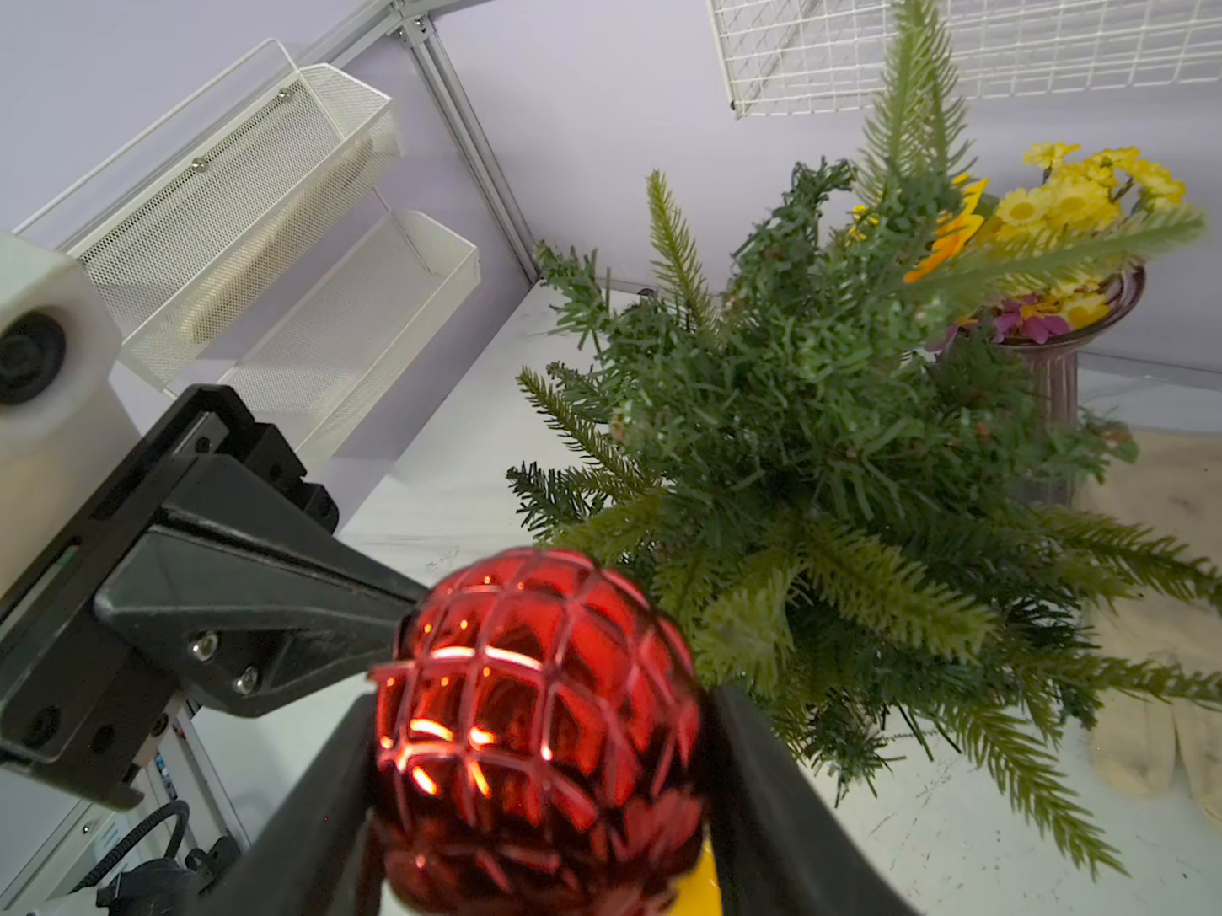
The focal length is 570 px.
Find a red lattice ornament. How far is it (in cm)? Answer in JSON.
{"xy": [539, 805], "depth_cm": 7.7}
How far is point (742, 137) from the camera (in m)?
0.56
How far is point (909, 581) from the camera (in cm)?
14.1
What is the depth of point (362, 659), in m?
0.16
